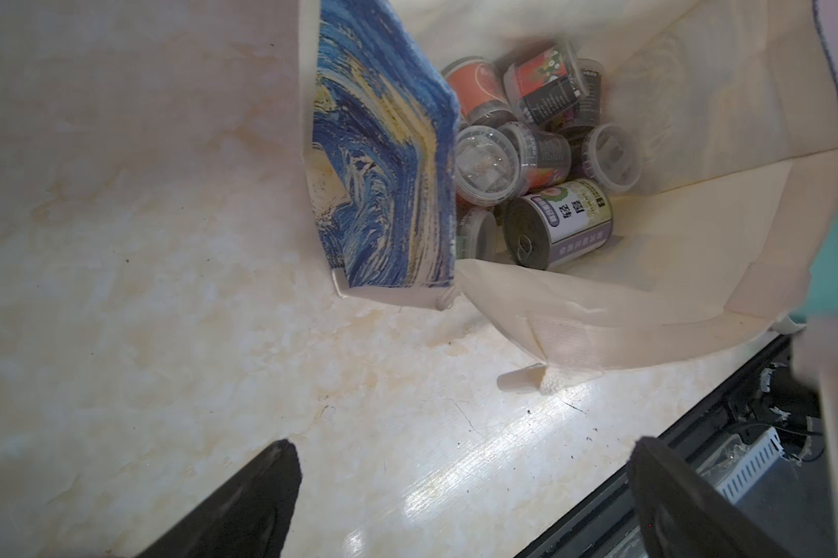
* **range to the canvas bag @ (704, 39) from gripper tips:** 37.5 cm
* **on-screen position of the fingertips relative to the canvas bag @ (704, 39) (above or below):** below
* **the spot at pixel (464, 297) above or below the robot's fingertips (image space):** above
